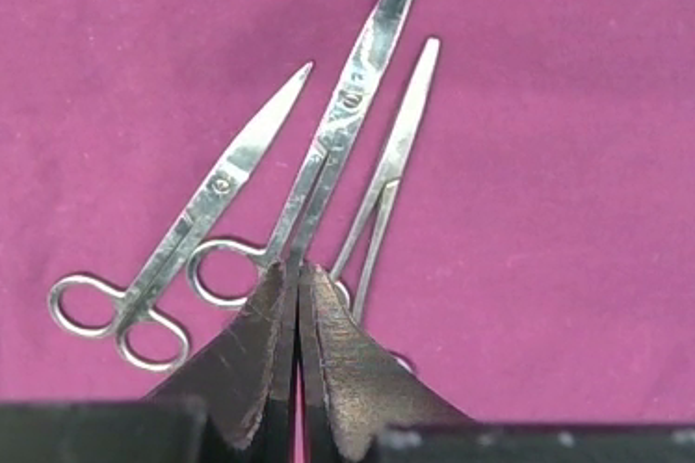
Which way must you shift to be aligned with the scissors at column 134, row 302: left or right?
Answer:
left
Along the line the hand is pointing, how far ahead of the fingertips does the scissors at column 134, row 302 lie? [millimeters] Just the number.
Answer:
51
